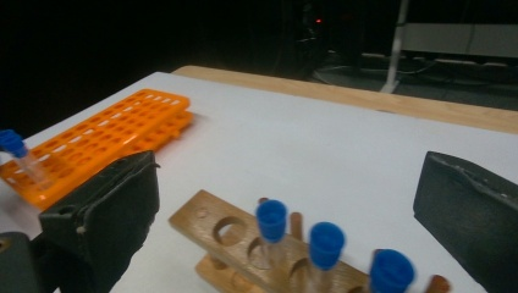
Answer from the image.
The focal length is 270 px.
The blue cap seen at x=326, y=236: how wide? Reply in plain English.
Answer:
A gripper closing on the blue cap seen at x=326, y=236 needs an opening of about 0.6 inches.
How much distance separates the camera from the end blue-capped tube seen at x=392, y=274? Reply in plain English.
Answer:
The depth of the end blue-capped tube seen at x=392, y=274 is 4.2 inches.
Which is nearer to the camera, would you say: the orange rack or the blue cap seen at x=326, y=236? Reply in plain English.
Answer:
When the orange rack and the blue cap seen at x=326, y=236 are compared by distance to the camera, the closer is the blue cap.
